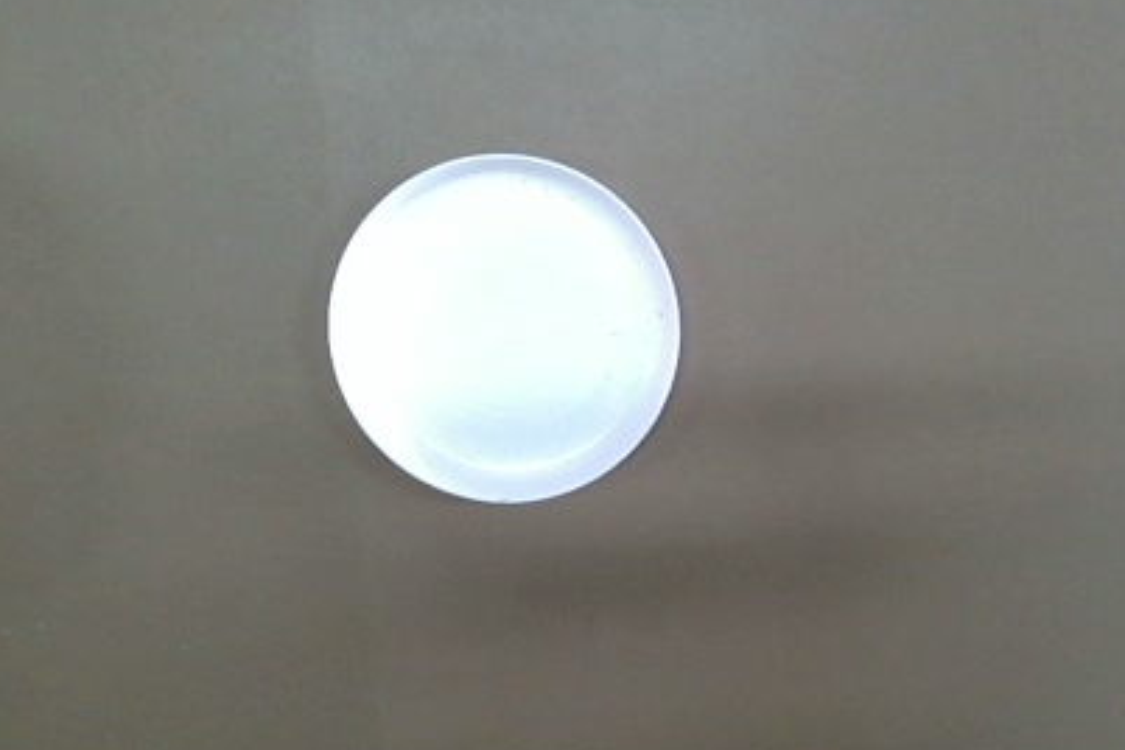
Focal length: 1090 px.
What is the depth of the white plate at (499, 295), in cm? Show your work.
True size ≈ 18.5 cm
Opposite edges: (505, 155), (505, 502)
Apparent size = 502 - 155 = 347 px
Depth = focal length * true size / apparent size = 1090 * 18.5 / 347 = 58.1 cm
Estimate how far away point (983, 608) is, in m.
0.635
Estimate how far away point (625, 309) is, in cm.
58.5
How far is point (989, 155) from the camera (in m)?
0.573
